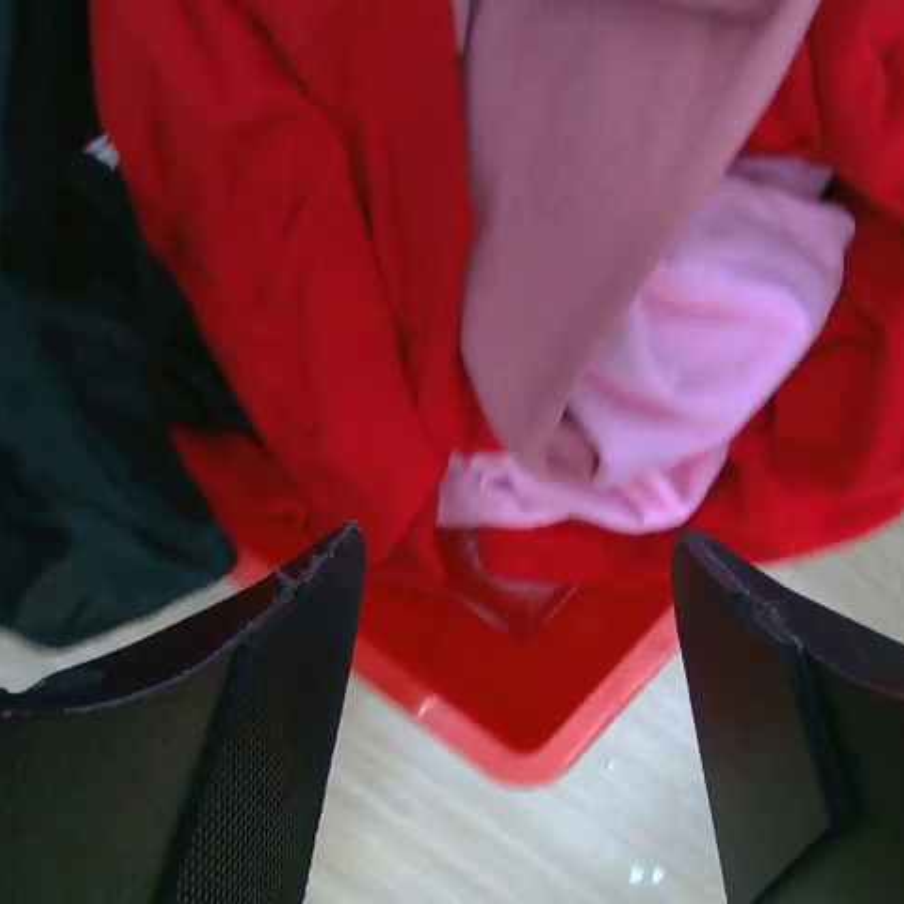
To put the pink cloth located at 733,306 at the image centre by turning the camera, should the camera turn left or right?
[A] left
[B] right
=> [B]
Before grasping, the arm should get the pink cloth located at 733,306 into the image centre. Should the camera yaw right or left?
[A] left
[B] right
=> [B]
